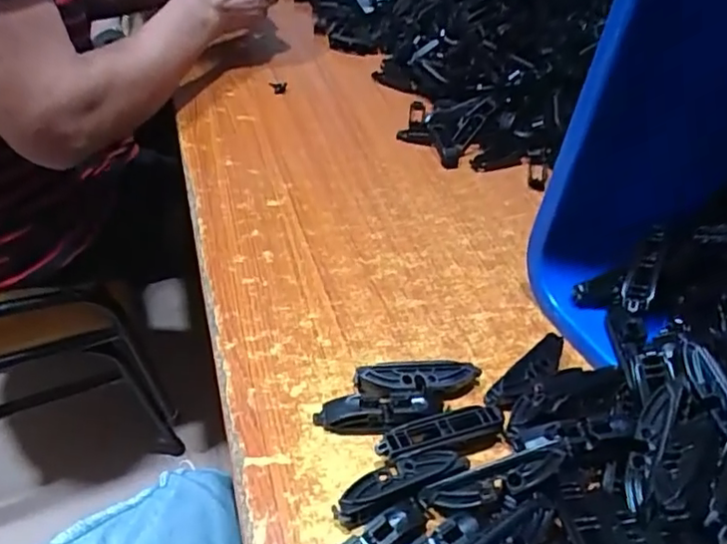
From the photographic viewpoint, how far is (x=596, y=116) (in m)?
0.401

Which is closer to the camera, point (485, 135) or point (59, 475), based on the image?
point (485, 135)

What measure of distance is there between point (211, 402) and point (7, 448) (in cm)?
33.0

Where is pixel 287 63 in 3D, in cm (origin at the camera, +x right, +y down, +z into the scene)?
(-9.7, -26.5, 78.8)

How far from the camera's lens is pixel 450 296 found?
47.8 centimetres

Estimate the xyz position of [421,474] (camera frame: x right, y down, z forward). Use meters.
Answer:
(0.032, 0.112, 0.341)

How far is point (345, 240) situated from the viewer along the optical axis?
511 millimetres

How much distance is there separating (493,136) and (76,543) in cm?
53.7

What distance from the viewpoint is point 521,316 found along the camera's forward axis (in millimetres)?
469

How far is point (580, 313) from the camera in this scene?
456mm

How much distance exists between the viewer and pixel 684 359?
0.368 metres

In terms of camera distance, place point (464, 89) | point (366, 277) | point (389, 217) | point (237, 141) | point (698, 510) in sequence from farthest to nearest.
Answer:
1. point (464, 89)
2. point (237, 141)
3. point (389, 217)
4. point (366, 277)
5. point (698, 510)

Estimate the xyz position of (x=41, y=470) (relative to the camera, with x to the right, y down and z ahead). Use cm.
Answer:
(-51.9, 32.1, 95.4)

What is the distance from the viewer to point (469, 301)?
1.559 feet

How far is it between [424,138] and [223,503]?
0.410 m

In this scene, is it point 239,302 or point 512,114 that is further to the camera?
point 512,114

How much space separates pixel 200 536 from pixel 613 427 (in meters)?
0.343

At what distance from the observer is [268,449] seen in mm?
357

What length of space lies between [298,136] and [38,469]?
0.719 m

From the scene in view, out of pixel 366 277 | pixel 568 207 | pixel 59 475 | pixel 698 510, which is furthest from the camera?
pixel 59 475

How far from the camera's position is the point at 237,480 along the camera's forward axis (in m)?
0.342

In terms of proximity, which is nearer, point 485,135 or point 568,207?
point 568,207

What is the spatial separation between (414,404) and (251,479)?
0.105 metres
